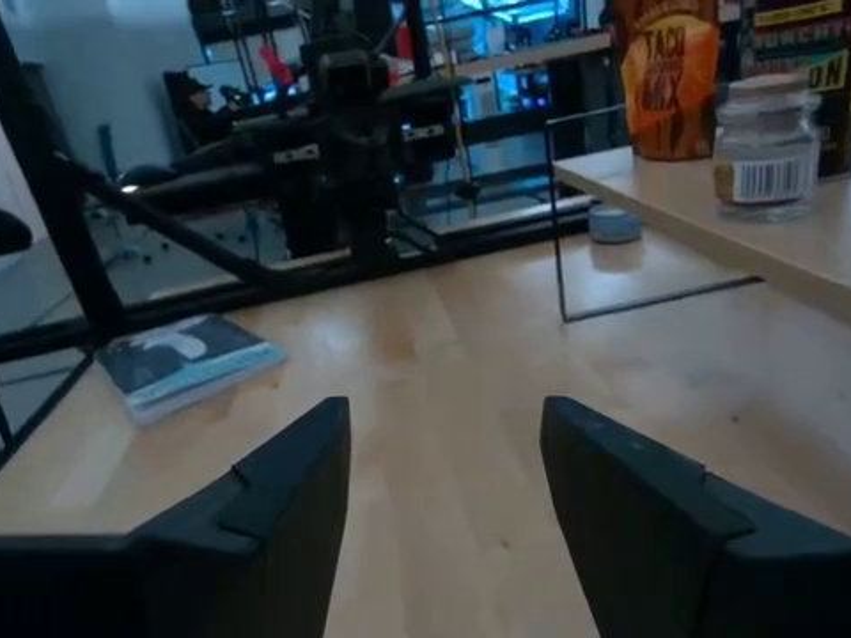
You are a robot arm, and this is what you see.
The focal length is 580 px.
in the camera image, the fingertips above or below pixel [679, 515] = above
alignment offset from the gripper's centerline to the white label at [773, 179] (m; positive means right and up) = [0.159, 0.026]
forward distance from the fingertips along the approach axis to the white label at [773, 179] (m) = 0.163
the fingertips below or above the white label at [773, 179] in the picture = below
